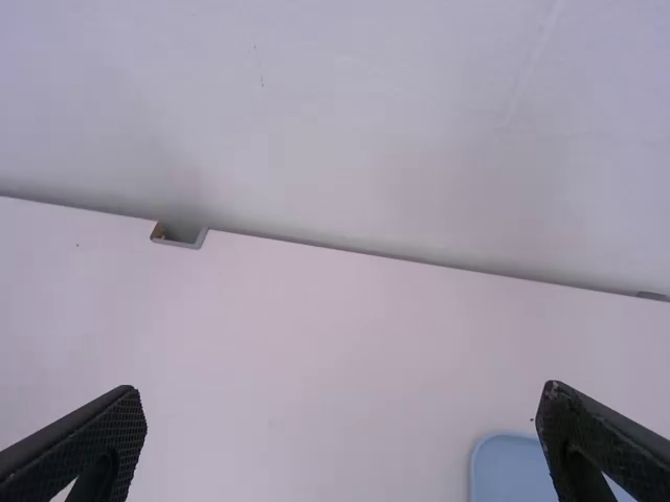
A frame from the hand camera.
Question: If you stretched a string from the surface at (233, 114) straight to the surface at (548, 248), how long would it be? No need to be exact.
Answer: 371 mm

Question: What's the depth to the surface at (566, 483)? No need to be exact.
Answer: 83 mm

Question: Please estimate how far the surface at (432, 361) lies from the surface at (297, 209). No need to be exact.
Answer: 227 mm

Question: Depth order question: does the surface at (297, 209) come after the surface at (233, 114) going away from the camera? Reply YES or NO.
Answer: YES

Question: Compare the depth of the surface at (548, 248) and the surface at (452, 453). Which is farther?
Answer: the surface at (548, 248)

Question: In this image, is the surface at (432, 361) over 920 mm away from the camera? Reply YES or NO.
Answer: NO

Question: Measure the straight-line distance from the surface at (25, 86) to the surface at (566, 483). No need to be exact.
Answer: 525 mm

